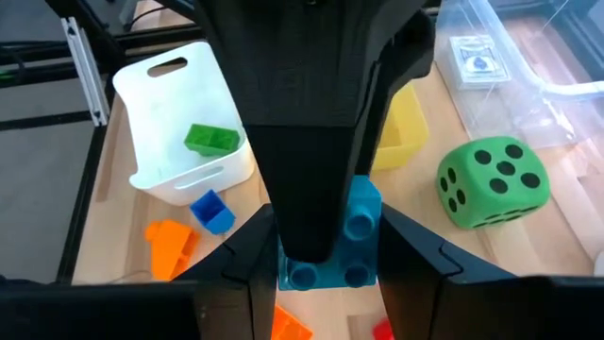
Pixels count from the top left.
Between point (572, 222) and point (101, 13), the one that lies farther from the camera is point (101, 13).
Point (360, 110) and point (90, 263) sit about 42.8 cm from each other.
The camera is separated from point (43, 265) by 37.5 cm.
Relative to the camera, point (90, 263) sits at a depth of 37.2 cm.
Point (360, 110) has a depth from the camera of 6.6 cm.
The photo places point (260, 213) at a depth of 9.6 cm.
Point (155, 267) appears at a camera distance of 33.3 cm.
